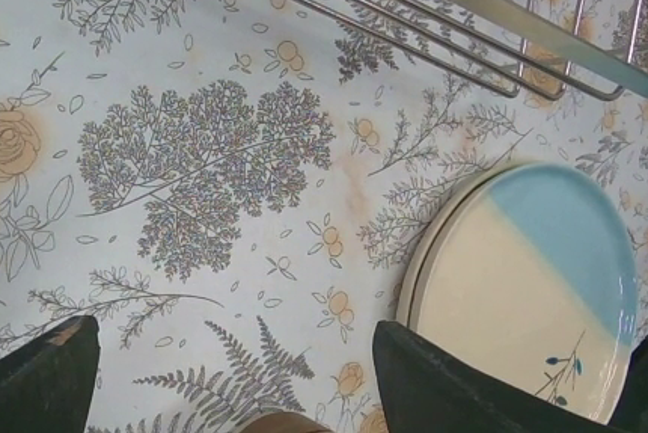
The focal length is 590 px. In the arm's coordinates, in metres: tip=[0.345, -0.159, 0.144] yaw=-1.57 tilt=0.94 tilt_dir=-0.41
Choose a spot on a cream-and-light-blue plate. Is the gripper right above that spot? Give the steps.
Cream-and-light-blue plate: at (528, 276)
Going straight down, the gripper lands at: (102, 289)
Offset right in the picture ≈ 0.261 m
Offset up in the picture ≈ -0.002 m
Picture right, in the arm's axes = (cos(yaw), sin(yaw)) = (cos(-1.57), sin(-1.57)) = (0.001, -1.000)
Picture up, in the arm's axes = (-sin(yaw), cos(yaw)) = (1.000, 0.001)
Move = offset right × picture right + offset up × picture up = 0.261 × (0.001, -1.000) + (-0.002) × (1.000, 0.001) = (-0.002, -0.261) m
Target = tip + move = (0.345, -0.159) + (-0.002, -0.261) = (0.343, -0.420) m
Length of the move = √((-0.002)² + (-0.261)²) = 0.261 m
Lined up (within 0.02 m)? 0.261 ≥ 0.02, so no
